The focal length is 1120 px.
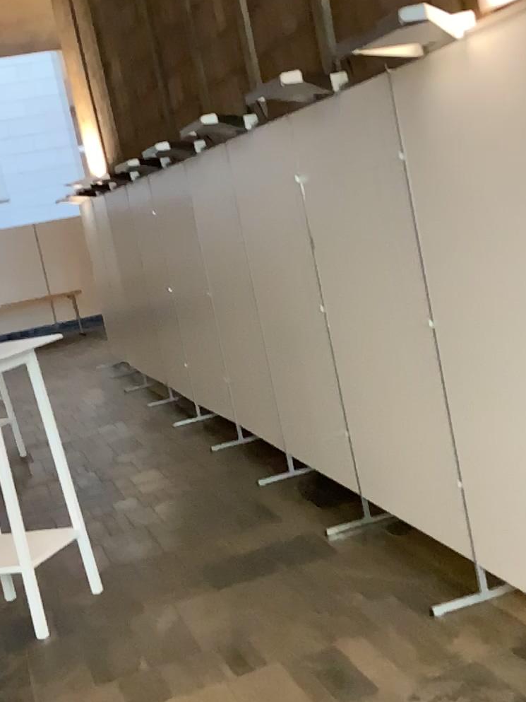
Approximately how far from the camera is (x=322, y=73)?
13.7 ft

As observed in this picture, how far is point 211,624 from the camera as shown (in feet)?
14.4

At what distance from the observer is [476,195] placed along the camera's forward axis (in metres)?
3.36

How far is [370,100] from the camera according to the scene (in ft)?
13.1

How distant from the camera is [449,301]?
3.72 m

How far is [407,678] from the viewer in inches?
141

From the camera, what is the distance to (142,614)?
15.3ft

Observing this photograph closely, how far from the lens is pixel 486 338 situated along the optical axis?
3.52 meters

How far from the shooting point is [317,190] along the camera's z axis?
4.74 m
